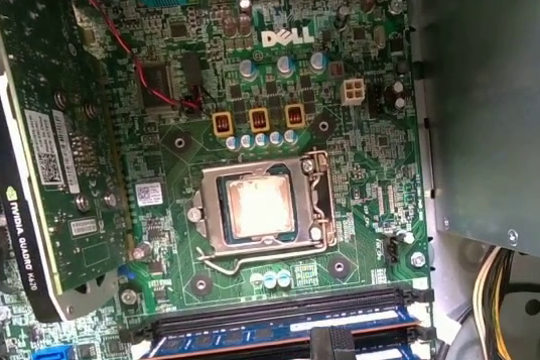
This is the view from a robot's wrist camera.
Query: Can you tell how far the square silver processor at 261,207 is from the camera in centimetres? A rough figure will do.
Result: ~21 cm
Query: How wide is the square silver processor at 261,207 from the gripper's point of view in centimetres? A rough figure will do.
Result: ~3 cm
